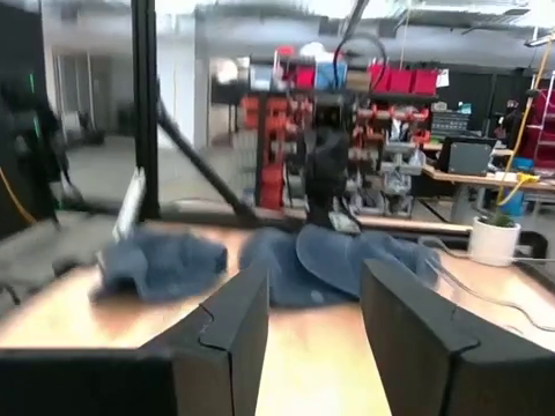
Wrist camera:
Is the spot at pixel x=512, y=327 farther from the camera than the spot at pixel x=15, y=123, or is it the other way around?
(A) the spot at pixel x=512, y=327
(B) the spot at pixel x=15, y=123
(B)
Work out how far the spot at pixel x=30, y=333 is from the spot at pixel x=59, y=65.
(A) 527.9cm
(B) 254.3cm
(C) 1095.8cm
(A)
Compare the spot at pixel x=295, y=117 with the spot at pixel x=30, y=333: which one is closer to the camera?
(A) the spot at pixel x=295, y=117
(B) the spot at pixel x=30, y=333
(B)
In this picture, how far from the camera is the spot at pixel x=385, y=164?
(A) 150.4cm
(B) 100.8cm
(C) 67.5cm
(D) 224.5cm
(D)
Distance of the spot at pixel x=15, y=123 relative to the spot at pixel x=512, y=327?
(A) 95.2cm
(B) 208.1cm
(A)
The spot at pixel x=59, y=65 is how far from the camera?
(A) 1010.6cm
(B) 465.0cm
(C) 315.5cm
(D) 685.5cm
(B)
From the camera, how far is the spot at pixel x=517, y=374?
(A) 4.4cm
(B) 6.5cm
(A)
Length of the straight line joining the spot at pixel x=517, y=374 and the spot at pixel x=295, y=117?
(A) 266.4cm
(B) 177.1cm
(A)
